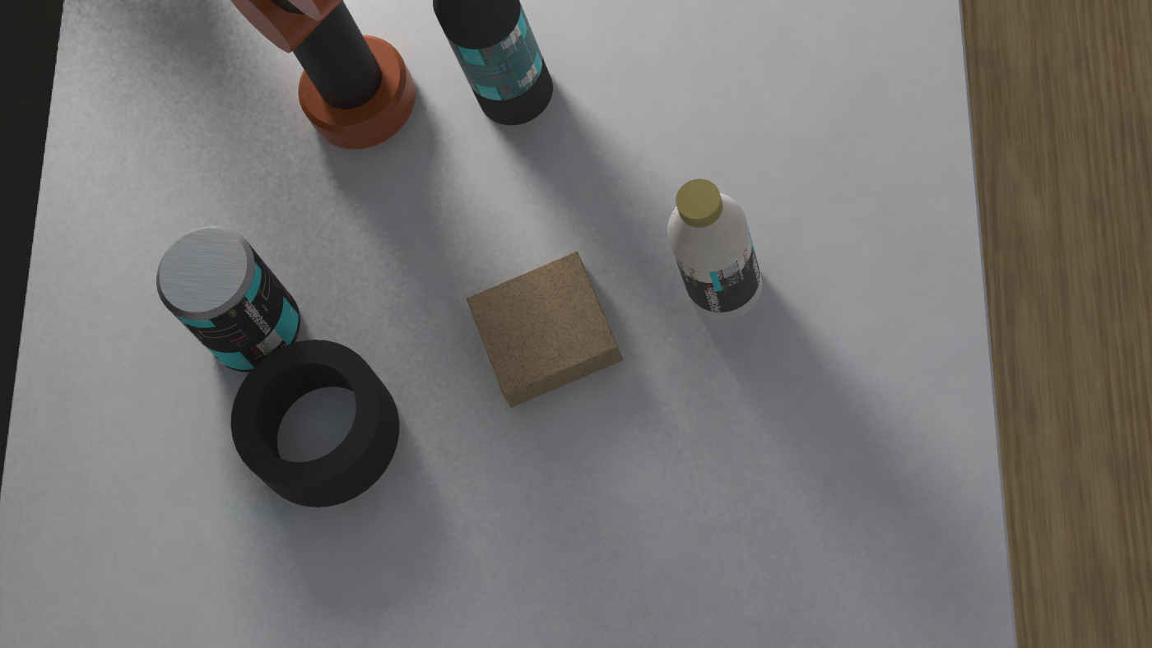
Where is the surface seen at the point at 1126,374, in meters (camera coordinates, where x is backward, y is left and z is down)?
(-2.219, -0.633, 0.058)

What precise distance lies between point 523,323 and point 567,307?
1.33 inches

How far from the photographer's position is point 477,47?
1396mm

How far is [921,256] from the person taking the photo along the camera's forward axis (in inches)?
54.81

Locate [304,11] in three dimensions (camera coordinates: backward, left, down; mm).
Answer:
(-1233, 173, -200)

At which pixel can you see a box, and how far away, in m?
(544,330), 1.400 m

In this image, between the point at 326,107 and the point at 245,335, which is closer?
the point at 245,335

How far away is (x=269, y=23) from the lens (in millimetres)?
1354

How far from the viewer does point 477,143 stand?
4.929 ft

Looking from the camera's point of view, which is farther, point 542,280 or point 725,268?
point 542,280

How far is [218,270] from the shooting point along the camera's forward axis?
1.374 meters

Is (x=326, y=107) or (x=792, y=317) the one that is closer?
(x=792, y=317)

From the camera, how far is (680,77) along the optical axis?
4.888 ft

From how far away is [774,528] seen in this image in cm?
133.5

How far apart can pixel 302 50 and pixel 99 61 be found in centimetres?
27.0

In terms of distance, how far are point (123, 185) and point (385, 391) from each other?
312 mm

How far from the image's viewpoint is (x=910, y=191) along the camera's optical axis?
1414mm

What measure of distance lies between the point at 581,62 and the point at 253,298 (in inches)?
12.94
